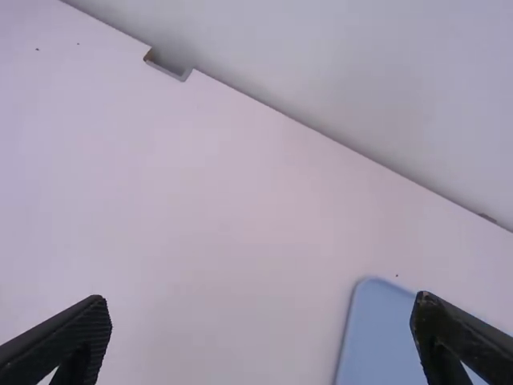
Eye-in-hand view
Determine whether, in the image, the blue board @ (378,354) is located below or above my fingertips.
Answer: below
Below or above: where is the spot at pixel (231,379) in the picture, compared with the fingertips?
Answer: below
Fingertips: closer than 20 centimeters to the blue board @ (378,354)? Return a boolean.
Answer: false
